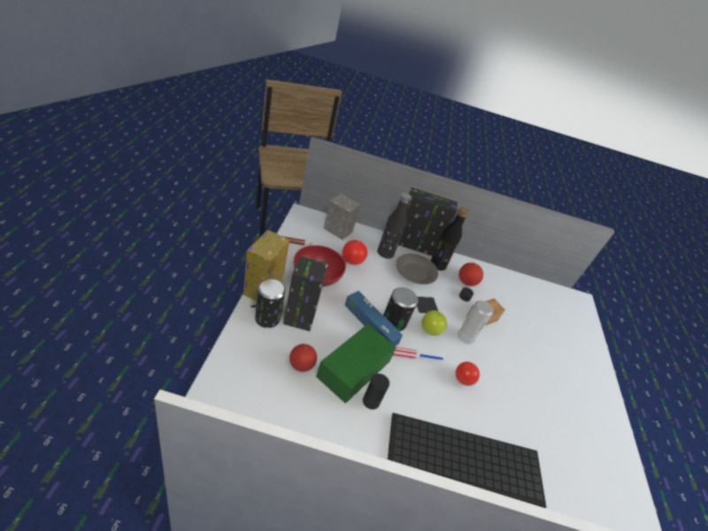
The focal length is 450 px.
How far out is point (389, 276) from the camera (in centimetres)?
143.5

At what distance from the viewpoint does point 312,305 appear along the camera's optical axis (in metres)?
1.137

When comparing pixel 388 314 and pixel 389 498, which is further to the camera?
pixel 388 314

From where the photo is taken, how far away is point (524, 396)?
3.952 ft

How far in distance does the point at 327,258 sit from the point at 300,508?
2.223 feet

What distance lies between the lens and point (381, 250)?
1.484 meters

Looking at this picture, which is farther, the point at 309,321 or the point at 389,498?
the point at 309,321

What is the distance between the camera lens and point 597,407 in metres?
1.234

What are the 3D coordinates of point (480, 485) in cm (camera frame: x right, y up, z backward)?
(27.5, -47.6, -98.4)

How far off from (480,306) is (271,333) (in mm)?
559

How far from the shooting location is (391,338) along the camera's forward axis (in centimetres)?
119.5

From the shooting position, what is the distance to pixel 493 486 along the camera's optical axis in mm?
989

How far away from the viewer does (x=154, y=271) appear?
2.417 meters

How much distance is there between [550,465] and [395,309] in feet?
1.708

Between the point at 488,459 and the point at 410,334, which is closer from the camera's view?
the point at 488,459

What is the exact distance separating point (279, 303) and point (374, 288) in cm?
35.4

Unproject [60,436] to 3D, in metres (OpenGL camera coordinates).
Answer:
(-1.111, -0.648, -1.722)
